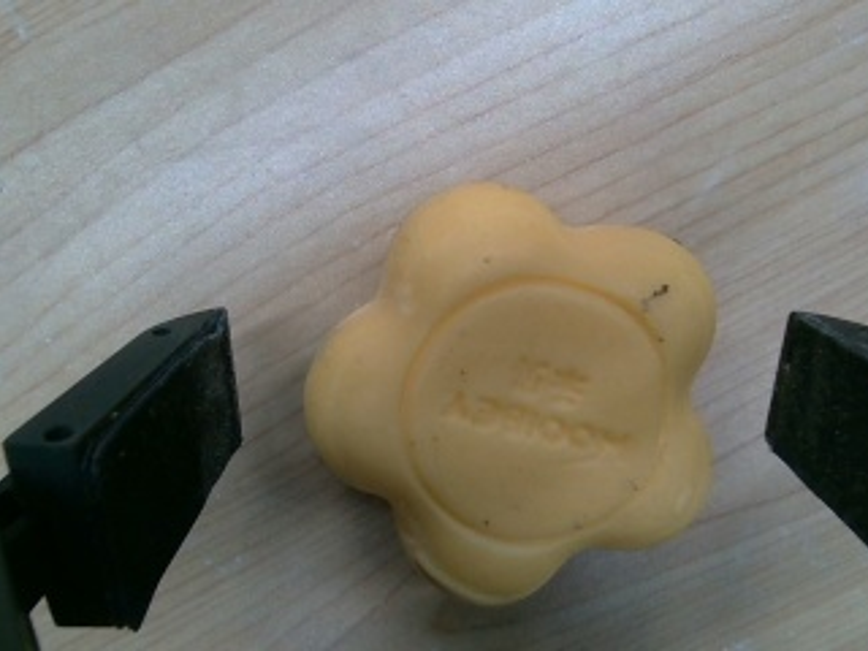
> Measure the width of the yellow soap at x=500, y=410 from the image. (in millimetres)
Probably around 58 millimetres.
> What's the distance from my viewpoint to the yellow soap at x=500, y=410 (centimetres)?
Roughly 8.2 centimetres.
